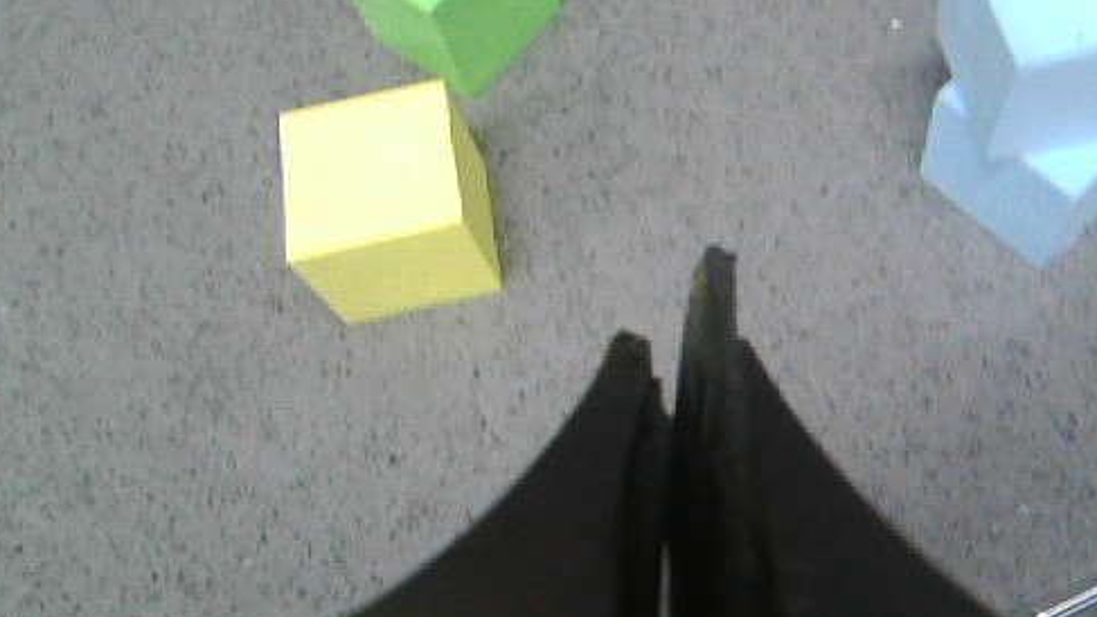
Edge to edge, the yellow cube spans 71 millimeters.
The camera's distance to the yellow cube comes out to 380 millimeters.
